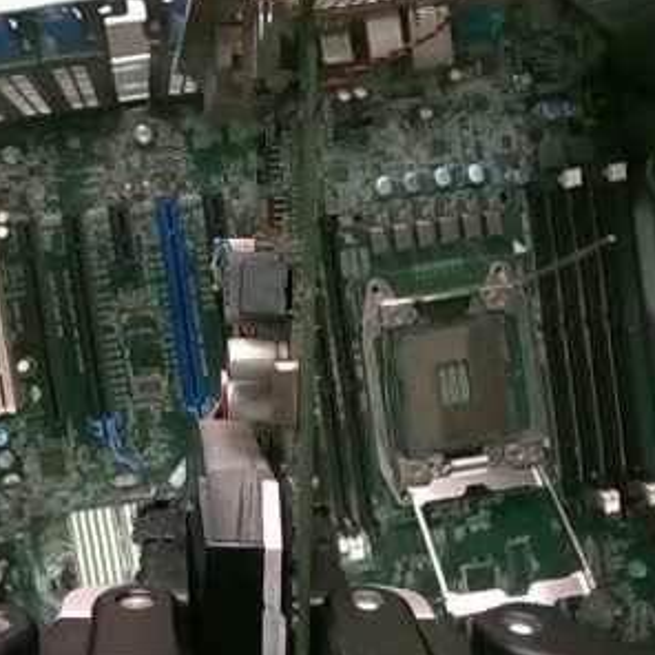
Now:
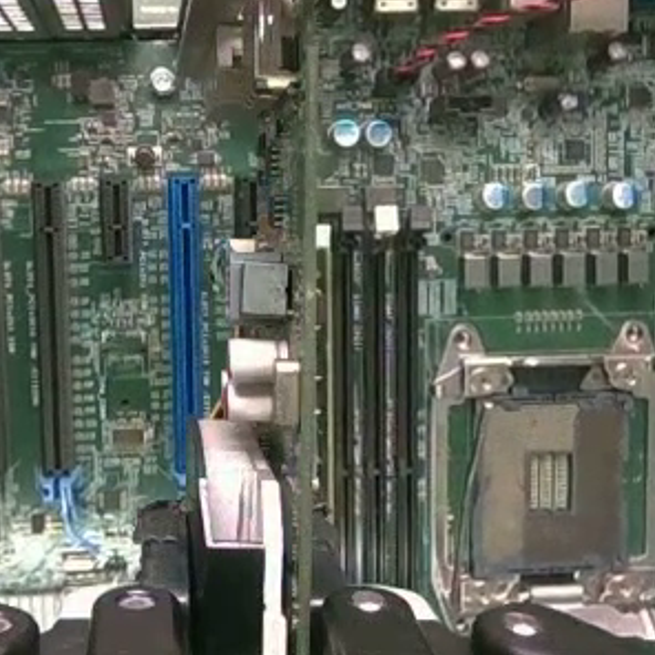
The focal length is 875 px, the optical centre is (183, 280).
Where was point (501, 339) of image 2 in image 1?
[405, 286]
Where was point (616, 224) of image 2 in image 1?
[476, 194]
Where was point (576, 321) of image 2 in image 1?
[457, 266]
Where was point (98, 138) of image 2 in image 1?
[103, 179]
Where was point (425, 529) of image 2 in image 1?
[370, 429]
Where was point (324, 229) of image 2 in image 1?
hidden
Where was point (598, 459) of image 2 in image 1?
[487, 362]
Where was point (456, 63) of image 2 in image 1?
[344, 97]
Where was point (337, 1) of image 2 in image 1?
hidden
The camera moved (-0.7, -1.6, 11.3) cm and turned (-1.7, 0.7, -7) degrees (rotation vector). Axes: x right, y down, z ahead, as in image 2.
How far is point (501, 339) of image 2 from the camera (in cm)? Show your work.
In image 1: (405, 286)
Lens distortion: small
Without the rotation = (405, 286) rotated by (1.7, -0.7, 7) degrees = (393, 286)
Parallax in x = 393 - 501 = -108 px
Pixels from centre = 393 - 183 = 210 px
Depth = (focal length · move right - pixels from centre · move ahead) / parallax = (875 · (-0.7) - 210 · 11.3) / (-108) = (-612.5 - 2373) / (-108) = -2985.5 / (-108) = 27.6 cm
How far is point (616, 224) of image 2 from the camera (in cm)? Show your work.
In image 1: (476, 194)
Lens distortion: small
Without the rotation = (476, 194) rotated by (1.7, -0.7, 7) degrees = (475, 204)
Parallax in x = 475 - 616 = -141 px
Pixels from centre = 475 - 183 = 292 px
Depth = (focal length · move right - pixels from centre · move ahead) / parallax = (875 · (-0.7) - 292 · 11.3) / (-141) = (-612.5 - 3299.6) / (-141) = -3912.1 / (-141) = 27.7 cm
